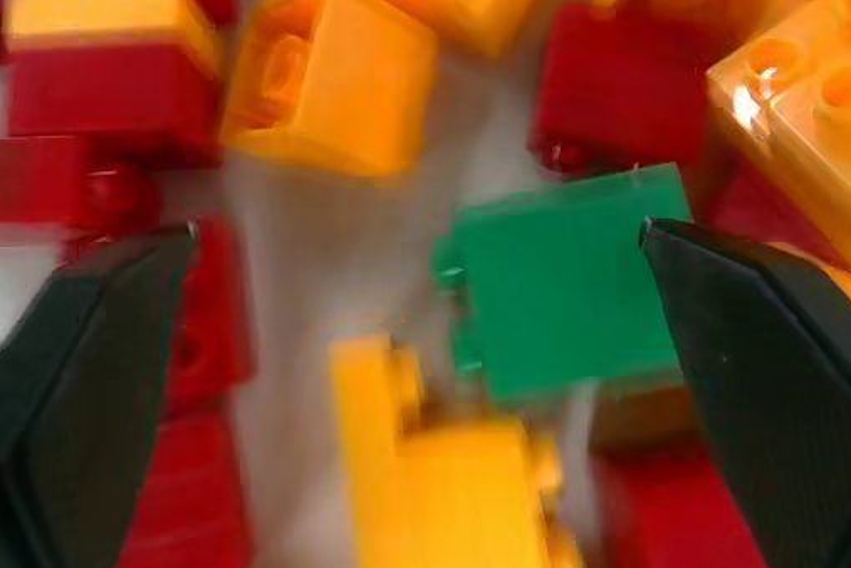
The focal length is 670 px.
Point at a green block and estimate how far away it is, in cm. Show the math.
Pixel: (548, 273)
Opposite edges: (551, 188), (588, 378)
Span in the image = √((588 - 551)² + (378 - 188)²) = 194 px
Real span ≈ 3.0 cm
Depth = focal length × real span / span in the image = 670 × 3.0 / 194 = 10.4 cm
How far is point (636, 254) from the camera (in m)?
0.10
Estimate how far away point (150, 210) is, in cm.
12.4
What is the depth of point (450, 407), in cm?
12.0
